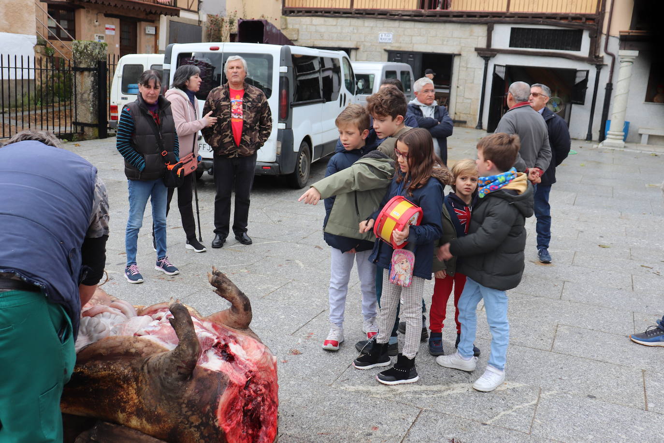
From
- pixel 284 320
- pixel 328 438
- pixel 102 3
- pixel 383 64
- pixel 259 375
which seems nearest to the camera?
pixel 259 375

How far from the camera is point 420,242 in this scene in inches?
137

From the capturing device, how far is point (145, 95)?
5160 millimetres

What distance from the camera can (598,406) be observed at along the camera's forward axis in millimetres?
3465

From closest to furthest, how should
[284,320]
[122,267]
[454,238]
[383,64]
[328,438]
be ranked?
[328,438], [454,238], [284,320], [122,267], [383,64]

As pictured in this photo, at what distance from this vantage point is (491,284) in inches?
141

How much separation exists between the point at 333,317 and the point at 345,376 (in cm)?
48

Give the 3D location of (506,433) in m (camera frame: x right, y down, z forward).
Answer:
(0.94, 1.14, 3.17)

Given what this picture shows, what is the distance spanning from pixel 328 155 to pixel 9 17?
10.9 metres

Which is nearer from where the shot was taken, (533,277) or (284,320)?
(284,320)

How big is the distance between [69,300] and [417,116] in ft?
16.8

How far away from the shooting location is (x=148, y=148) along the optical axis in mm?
5215

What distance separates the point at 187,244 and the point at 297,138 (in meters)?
3.31

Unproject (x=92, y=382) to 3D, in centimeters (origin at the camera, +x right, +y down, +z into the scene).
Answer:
(-100, 67, 244)

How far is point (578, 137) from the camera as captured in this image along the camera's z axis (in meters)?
19.5

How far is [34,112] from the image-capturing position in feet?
52.7

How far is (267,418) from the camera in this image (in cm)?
253

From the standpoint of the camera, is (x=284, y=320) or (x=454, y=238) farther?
(x=284, y=320)

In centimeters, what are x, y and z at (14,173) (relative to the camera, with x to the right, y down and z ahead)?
(-108, -16, 199)

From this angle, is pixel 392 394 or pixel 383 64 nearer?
pixel 392 394

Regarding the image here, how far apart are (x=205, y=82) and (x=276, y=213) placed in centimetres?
229

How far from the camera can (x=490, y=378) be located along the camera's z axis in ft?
12.0

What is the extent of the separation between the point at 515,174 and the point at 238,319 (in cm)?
193
